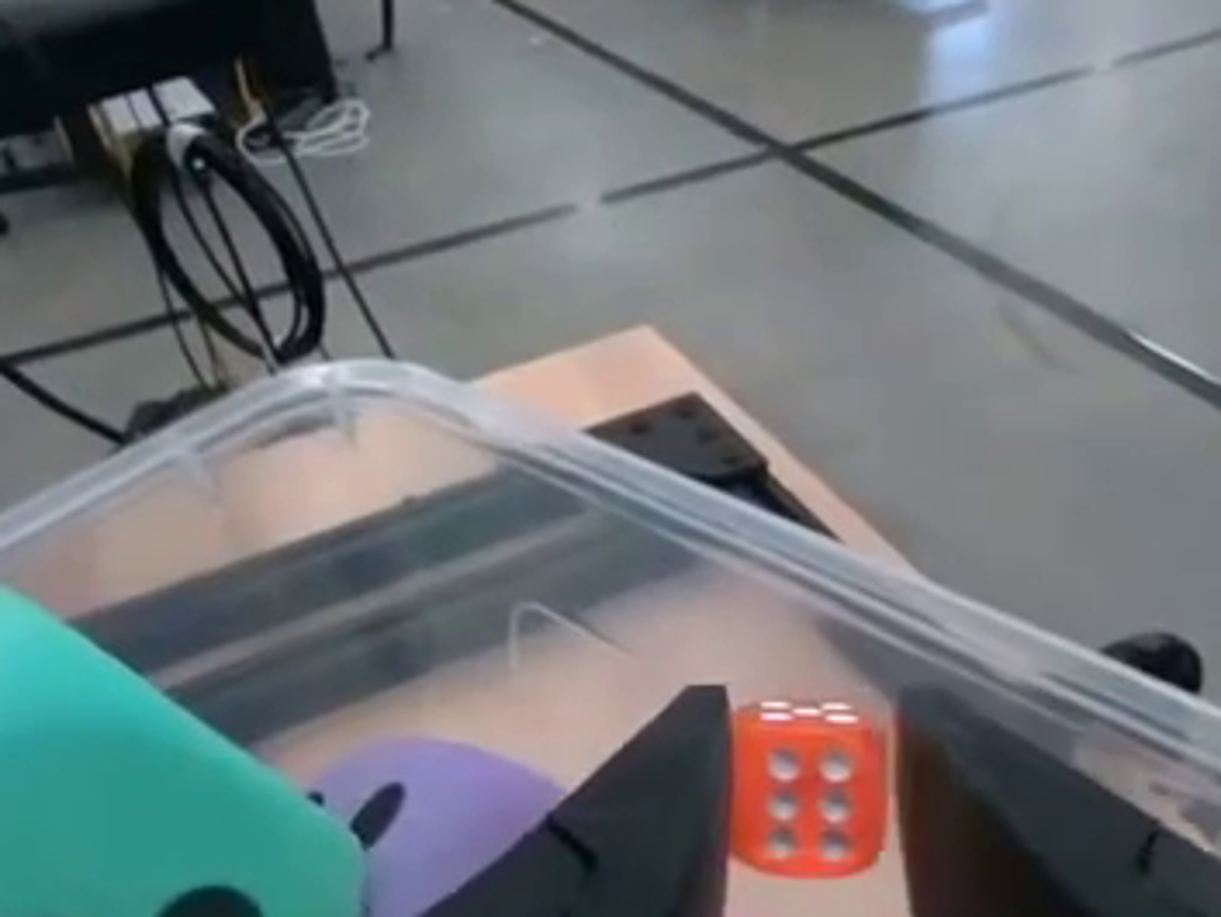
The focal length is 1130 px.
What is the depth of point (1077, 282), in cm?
236.4
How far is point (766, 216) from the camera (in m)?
2.715
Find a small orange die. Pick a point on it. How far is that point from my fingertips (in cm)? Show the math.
Where the fingertips would meet: at (815, 728), depth: about 10.9 cm
Small orange die: at (807, 787), depth: about 10.5 cm
Forward = object depth - fingertip depth = 10.5 - 10.9 = -0.4 cm
Right of the fingertips: about -0.1 cm
Down from the fingertips: about 0.5 cm
Straight-line distance = sqrt(forward^2 + right^2 + down^2) = sqrt((-0.4)^2 + (-0.1)^2 + 0.5^2) = 0.6 cm
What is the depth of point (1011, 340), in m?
2.197
